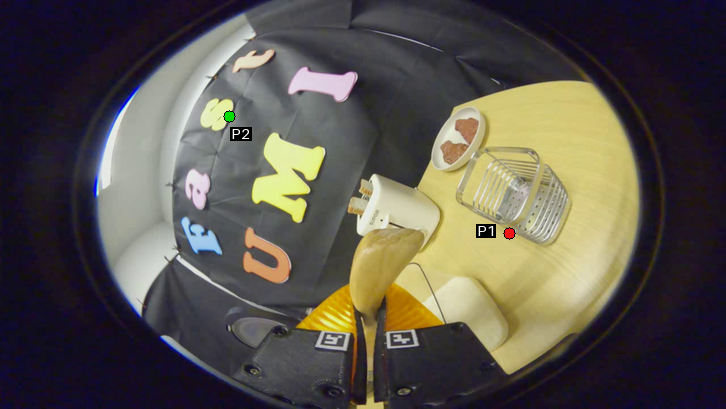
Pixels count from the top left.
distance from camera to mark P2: 62 centimeters
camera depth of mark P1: 21 centimeters
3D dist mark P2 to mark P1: 116 centimeters
